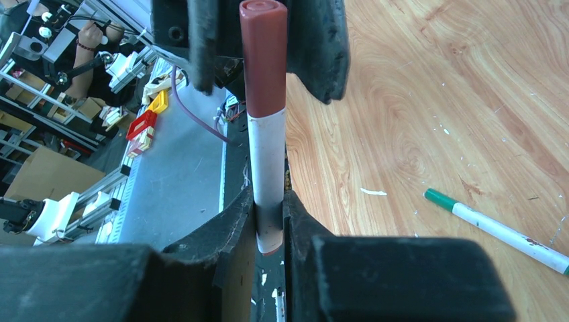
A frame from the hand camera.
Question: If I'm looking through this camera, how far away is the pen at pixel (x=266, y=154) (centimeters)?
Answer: 10

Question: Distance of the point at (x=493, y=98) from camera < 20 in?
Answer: Yes.

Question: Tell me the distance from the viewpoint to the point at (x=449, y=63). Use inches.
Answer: 14

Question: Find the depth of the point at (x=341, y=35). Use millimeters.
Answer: 82

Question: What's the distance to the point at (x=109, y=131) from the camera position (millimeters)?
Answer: 4120

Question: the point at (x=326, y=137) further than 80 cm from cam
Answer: No.

